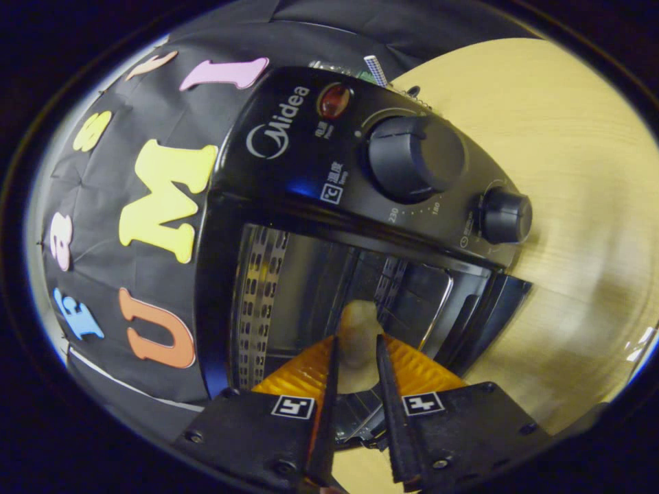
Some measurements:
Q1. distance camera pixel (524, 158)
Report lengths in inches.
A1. 4.8

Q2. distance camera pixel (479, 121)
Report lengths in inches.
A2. 6.7

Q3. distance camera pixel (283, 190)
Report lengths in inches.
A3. 2.5

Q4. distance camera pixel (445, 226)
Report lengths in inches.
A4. 3.5

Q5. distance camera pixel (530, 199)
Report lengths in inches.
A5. 4.8

